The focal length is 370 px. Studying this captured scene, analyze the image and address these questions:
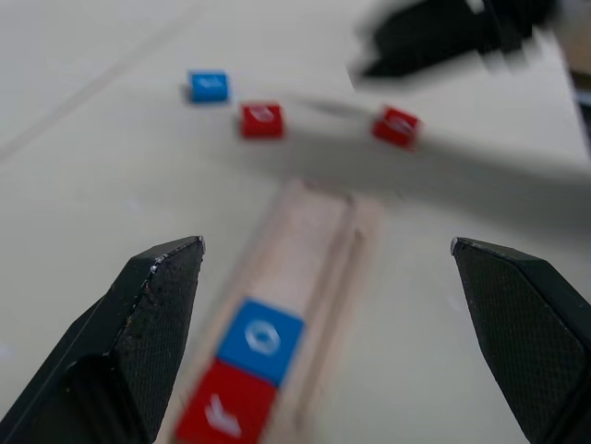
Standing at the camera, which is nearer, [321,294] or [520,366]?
[520,366]

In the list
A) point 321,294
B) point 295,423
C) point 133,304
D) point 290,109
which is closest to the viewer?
point 133,304

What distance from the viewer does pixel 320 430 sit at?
0.146 m

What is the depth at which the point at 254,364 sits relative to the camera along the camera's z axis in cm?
15.3

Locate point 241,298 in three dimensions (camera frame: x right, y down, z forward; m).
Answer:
(-0.027, 0.037, 0.182)

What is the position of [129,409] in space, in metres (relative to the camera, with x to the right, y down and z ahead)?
(-0.029, 0.032, 0.063)

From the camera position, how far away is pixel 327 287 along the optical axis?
18.8 centimetres

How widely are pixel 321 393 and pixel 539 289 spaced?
0.365 ft

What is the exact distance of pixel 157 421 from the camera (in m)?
0.072

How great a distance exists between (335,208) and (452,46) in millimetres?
124

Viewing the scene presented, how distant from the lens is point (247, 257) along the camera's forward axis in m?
0.198

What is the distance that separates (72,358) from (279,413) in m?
0.111

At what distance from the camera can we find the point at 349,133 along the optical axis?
0.275 m

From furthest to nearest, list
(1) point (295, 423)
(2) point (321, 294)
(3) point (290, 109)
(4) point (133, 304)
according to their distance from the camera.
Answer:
(3) point (290, 109) → (2) point (321, 294) → (1) point (295, 423) → (4) point (133, 304)

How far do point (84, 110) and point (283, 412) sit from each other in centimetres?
25.1

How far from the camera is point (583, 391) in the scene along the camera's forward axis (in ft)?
0.192

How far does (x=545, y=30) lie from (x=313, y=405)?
0.769 ft

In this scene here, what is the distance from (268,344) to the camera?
0.160 metres

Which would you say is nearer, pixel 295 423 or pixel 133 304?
pixel 133 304

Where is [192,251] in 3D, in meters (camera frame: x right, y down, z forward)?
(-0.027, 0.007, 0.097)

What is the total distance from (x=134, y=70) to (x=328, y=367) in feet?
0.922

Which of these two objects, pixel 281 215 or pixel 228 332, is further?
pixel 281 215

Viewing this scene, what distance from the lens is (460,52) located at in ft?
0.738
